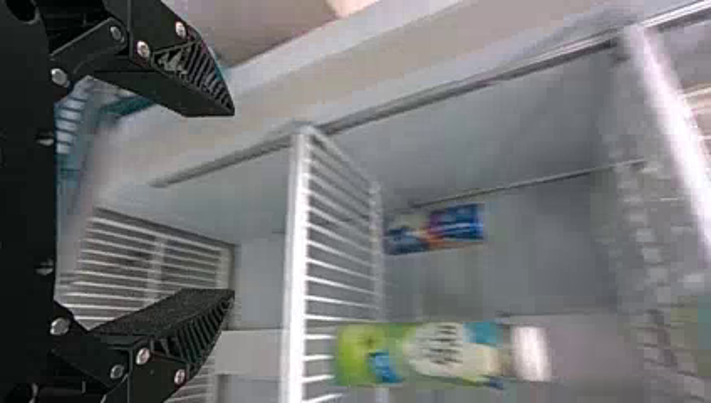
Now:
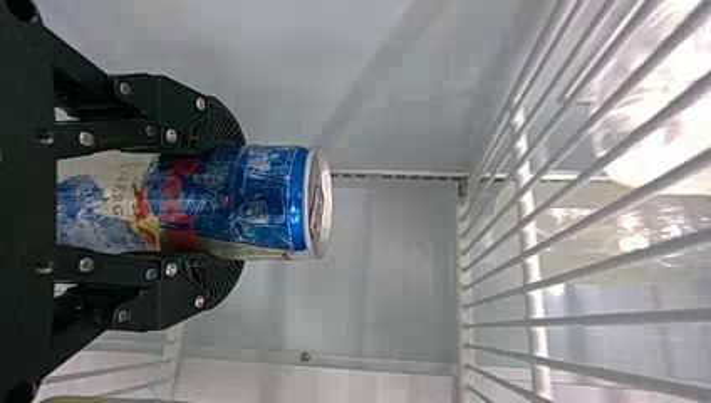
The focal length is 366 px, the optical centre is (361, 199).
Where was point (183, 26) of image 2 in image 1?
[418, 142]
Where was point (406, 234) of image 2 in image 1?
[557, 220]
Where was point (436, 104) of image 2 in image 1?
[558, 138]
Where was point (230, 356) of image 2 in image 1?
[453, 320]
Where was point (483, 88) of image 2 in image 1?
[586, 124]
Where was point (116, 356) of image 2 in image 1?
hidden
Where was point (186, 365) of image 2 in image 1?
hidden
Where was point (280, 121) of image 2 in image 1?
[461, 169]
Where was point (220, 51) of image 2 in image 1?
[433, 147]
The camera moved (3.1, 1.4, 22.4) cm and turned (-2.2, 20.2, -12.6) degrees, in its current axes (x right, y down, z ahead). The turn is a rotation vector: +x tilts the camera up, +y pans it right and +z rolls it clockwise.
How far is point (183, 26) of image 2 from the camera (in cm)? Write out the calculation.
Match in image 1: (418, 142)
Lens distortion: small
Corrected for the turn = (418, 142) rotated by (2.2, -20.2, 12.6) degrees = (301, 127)
Parallax in x = 301 − 183 = 118 px
Pixels from centre = 301 − 361 = -60 px
Depth = (focal length × move right − pixels from centre × move ahead) / parallax = (366 × 3.1 − (-60) × 22.4) / 118 = (1134.6 − (-1344)) / 118 = 2478.6 / 118 = 21.0 cm
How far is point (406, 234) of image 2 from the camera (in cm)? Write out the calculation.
Match in image 1: (557, 220)
Lens distortion: small
Corrected for the turn = (557, 220) rotated by (2.2, -20.2, 12.6) degrees = (406, 229)
Parallax in y = 229 − 234 = -5 px, too small to triangulate
Depth ≈ 39.5 cm
